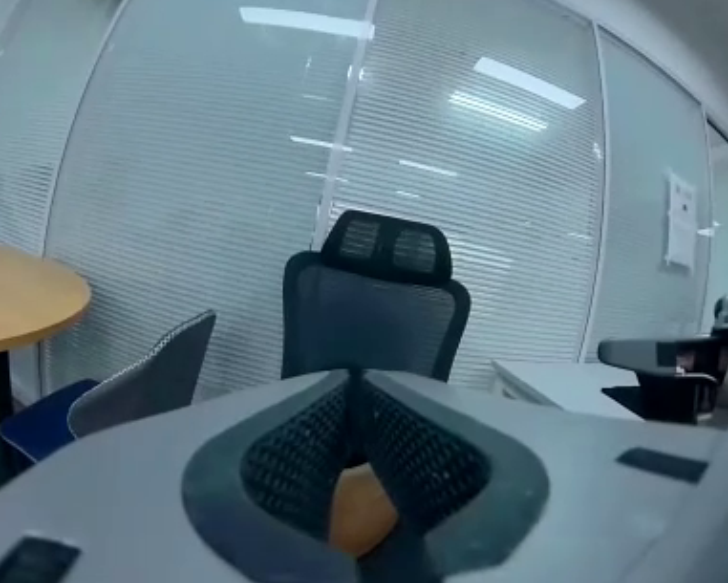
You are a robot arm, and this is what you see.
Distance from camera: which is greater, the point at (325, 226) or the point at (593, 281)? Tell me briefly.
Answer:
The point at (593, 281), by depth.
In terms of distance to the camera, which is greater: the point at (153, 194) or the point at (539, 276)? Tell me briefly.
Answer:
I'd go with the point at (539, 276).
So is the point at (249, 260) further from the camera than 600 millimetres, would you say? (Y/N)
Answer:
Y
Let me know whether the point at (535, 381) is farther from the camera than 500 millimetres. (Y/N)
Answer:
Y
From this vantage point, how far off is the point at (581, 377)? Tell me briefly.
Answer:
It's roughly 848 millimetres from the lens.
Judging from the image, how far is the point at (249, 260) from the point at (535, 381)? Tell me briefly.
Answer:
They're about 940 millimetres apart.
